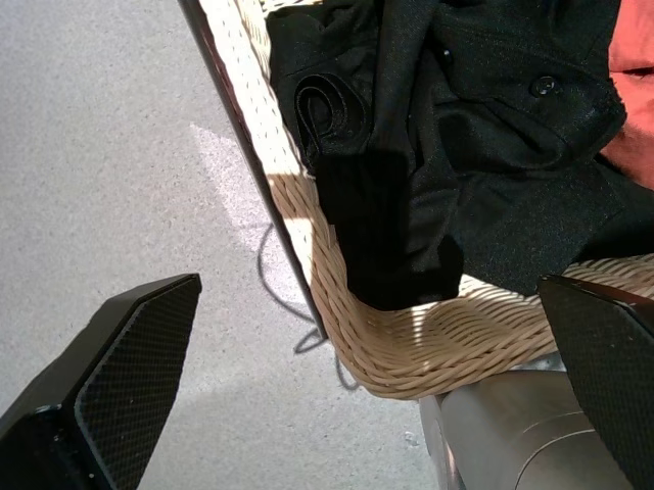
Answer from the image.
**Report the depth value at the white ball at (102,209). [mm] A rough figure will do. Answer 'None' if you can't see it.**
None

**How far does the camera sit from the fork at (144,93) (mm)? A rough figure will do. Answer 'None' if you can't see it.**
None

